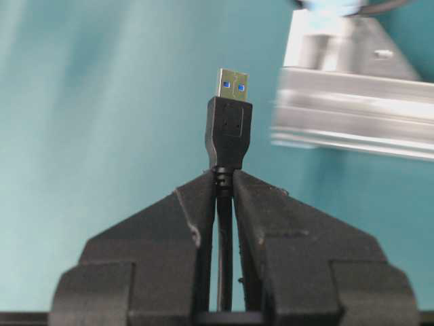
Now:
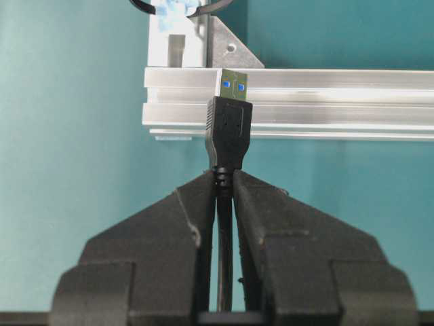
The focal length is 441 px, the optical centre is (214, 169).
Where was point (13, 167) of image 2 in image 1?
[127, 157]
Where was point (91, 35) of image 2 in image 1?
[221, 26]
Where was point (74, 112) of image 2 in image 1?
[196, 106]
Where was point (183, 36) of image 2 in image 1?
[329, 37]
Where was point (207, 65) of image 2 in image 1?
[353, 71]
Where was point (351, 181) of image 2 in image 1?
out of view
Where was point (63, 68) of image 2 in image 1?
[188, 59]
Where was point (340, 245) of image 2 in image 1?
on the gripper
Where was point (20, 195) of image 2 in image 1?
[131, 187]
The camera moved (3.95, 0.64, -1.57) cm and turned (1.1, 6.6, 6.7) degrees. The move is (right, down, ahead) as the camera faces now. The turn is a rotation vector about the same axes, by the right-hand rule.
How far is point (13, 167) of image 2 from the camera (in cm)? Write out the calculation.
Match in image 1: (127, 157)
Lens distortion: small
Without the rotation = (127, 157) rotated by (-1.1, -6.6, -6.7) degrees = (73, 179)
Shift in x = 73 - 13 = 60 px
Pixels from centre = 73 - 214 = -141 px
Depth = (focal length * move right - pixels from centre * move ahead) / shift = (441 * 3.95 - (-141) * (-1.57)) / 60 = (1741.95 - 221.37) / 60 = 1520.58 / 60 = 25.3 cm
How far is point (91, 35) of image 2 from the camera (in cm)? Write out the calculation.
Match in image 1: (221, 26)
Lens distortion: small
Without the rotation = (221, 26) rotated by (-1.1, -6.6, -6.7) degrees = (154, 37)
Shift in x = 154 - 91 = 63 px
Pixels from centre = 154 - 214 = -60 px
Depth = (focal length * move right - pixels from centre * move ahead) / shift = (441 * 3.95 - (-60) * (-1.57)) / 63 = (1741.95 - 94.2) / 63 = 1647.75 / 63 = 26.2 cm
